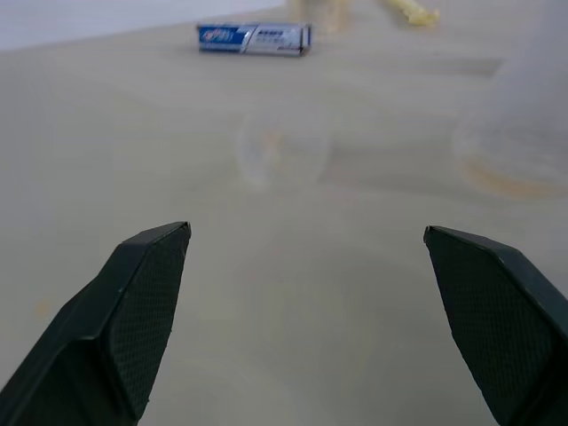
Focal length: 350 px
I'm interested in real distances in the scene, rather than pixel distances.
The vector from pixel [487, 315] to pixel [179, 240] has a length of 7.4 centimetres.
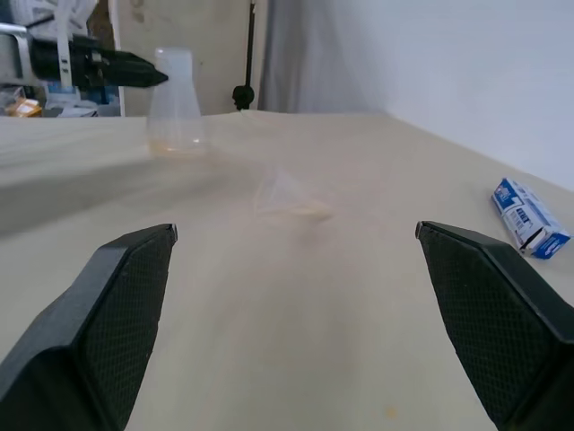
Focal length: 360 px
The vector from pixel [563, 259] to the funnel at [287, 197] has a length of 30.3 centimetres.
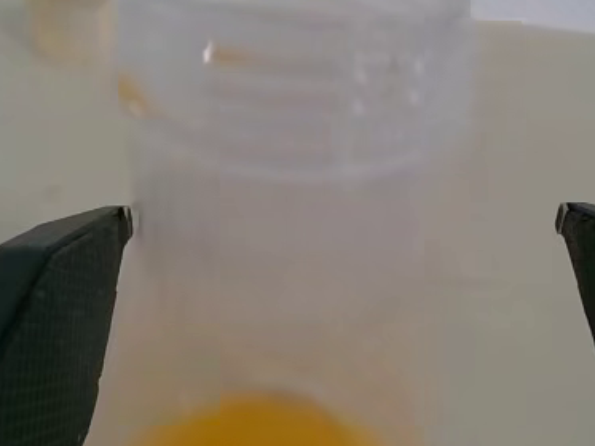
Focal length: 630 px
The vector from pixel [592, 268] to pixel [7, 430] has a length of 8.0 centimetres.
